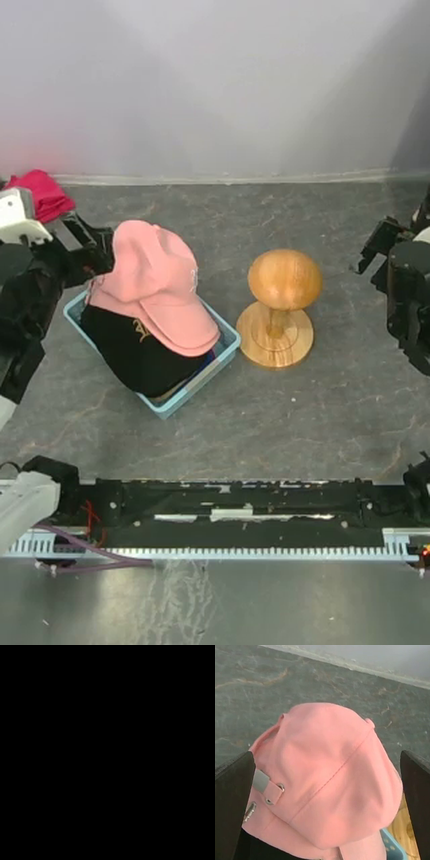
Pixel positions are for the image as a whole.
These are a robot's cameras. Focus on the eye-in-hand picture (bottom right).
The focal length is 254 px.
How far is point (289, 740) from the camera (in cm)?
26.1
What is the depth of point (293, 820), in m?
0.24
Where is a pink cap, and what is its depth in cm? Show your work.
Location: (326, 775)
Opposite edges: (305, 858), (342, 706)
Span in the image = √((342 − 305)² + (858 − 706)²) = 156 px
Real span ≈ 15.9 cm
Distance from the camera = focal length × real span / span in the image = 254 × 15.9 / 156 = 25.9 cm
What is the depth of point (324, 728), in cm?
25.7
